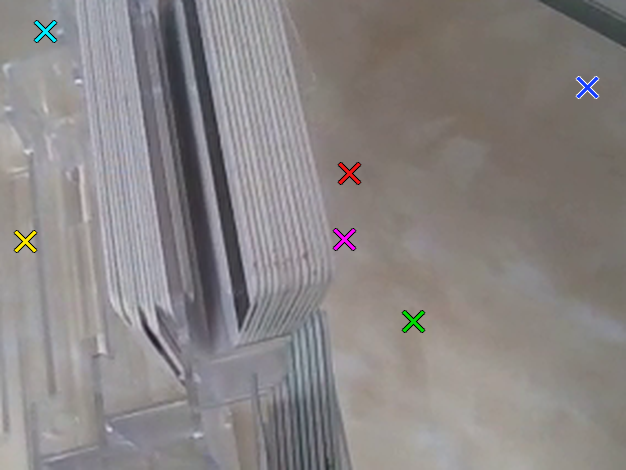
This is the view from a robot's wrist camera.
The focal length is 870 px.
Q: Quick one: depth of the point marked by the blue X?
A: 24.0cm.
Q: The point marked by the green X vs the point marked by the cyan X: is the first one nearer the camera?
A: Yes.
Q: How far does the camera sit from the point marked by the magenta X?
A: 24.0cm.
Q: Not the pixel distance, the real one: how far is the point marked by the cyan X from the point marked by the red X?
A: 11.7cm.
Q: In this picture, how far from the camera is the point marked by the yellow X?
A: 26.0cm.
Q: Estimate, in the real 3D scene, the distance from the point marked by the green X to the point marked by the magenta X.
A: 3.0cm.
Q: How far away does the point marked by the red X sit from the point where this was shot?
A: 24.6cm.
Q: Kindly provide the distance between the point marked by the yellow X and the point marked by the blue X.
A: 16.9cm.
